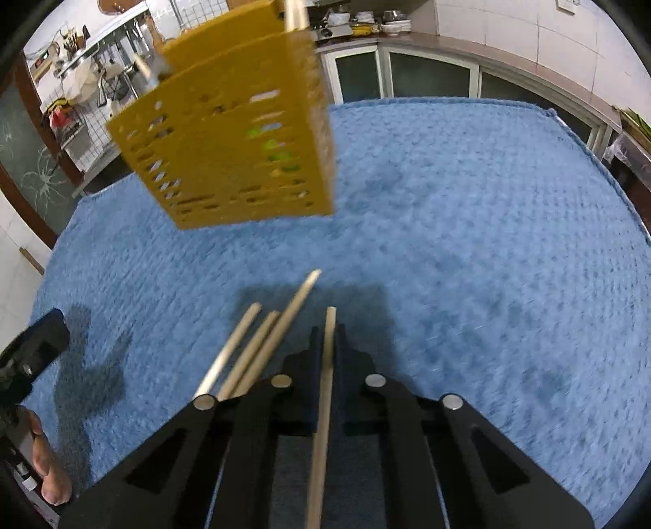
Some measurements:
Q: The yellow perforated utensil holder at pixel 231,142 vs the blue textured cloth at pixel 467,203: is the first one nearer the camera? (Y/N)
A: Y
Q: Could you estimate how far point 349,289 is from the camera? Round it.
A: 14 cm
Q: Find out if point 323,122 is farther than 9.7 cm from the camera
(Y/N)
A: Y
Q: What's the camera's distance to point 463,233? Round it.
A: 15 cm
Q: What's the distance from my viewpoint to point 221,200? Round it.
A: 17 cm
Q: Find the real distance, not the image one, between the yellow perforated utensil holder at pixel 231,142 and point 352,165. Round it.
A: 11 cm
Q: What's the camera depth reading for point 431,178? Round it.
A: 18 cm
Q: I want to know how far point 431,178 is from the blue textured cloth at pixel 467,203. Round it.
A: 4 cm
